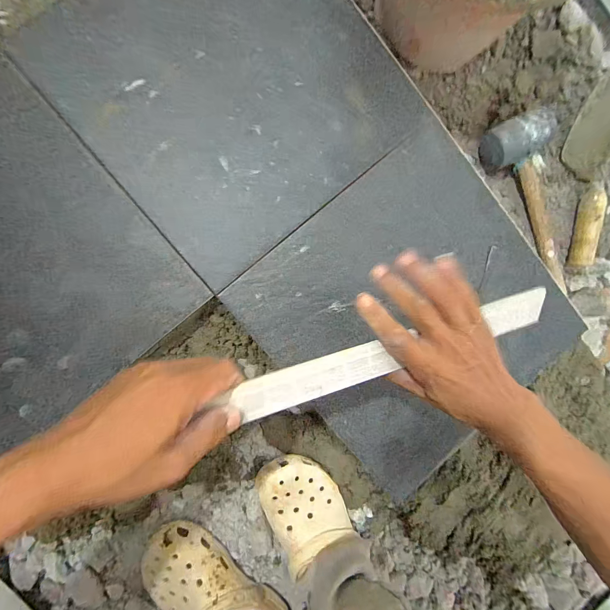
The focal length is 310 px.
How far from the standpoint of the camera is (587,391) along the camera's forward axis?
0.525 metres

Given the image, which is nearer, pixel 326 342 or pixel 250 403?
pixel 250 403

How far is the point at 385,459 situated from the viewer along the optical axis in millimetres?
451

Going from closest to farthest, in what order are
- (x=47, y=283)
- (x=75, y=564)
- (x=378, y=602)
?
(x=378, y=602) < (x=47, y=283) < (x=75, y=564)

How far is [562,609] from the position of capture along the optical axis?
0.548m

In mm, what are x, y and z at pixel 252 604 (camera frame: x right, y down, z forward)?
(-73, 412, 430)

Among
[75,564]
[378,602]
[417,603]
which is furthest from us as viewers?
[417,603]

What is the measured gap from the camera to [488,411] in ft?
0.890

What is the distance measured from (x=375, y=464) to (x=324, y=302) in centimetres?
24.2

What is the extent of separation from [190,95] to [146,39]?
0.083m

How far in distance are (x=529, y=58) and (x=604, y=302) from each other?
0.472 metres

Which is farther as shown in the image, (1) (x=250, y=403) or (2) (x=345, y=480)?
(2) (x=345, y=480)

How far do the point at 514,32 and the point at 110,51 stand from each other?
62.9 centimetres

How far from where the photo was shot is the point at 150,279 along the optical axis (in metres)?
0.408

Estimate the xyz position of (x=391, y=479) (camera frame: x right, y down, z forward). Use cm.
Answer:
(12.6, 25.3, 45.4)

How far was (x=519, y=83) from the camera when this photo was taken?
525mm

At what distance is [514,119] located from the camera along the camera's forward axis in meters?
0.475

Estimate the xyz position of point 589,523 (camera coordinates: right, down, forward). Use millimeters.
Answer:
(244, 187, 268)

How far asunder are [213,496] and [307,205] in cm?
45.0

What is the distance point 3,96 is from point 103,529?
0.595 metres

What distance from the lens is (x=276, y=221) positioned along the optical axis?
0.422m

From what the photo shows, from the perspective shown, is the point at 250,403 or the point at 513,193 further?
the point at 513,193

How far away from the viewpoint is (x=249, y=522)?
0.481 metres
